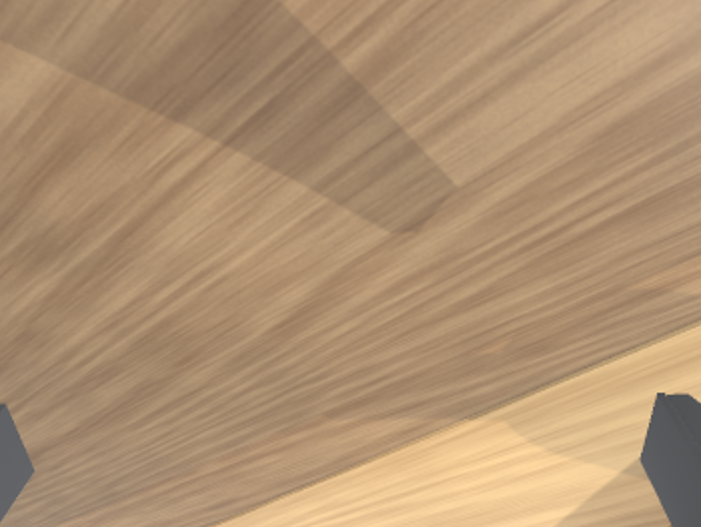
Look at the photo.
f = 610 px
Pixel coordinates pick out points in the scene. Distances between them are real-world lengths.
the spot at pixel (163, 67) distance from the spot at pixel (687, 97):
3.0 inches
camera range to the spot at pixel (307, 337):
5.6 inches
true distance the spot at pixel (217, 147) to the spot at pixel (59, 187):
1.2 inches
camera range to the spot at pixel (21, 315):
5.5 inches
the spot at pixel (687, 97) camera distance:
3.5 inches
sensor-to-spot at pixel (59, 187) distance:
4.4 inches
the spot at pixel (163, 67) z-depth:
3.6 inches
